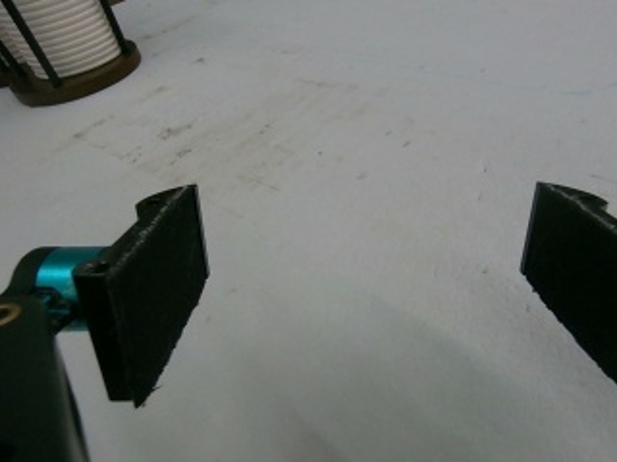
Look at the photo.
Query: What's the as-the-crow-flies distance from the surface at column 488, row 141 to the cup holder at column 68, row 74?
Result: About 32.6 cm.
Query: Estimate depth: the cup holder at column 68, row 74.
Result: Approximately 34.5 cm.
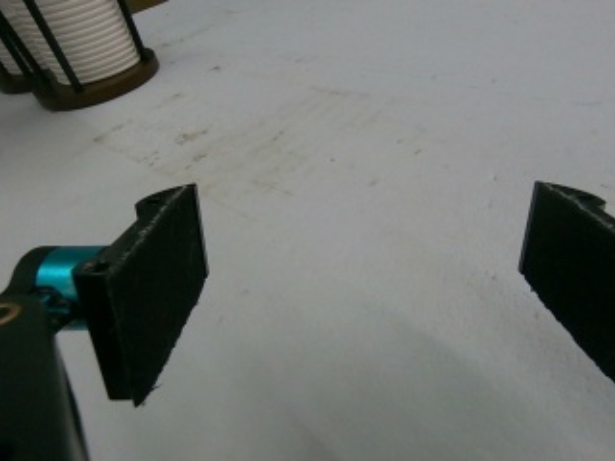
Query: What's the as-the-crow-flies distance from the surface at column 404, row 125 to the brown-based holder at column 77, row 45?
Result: About 27.2 cm.
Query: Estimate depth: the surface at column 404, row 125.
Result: Approximately 23.1 cm.
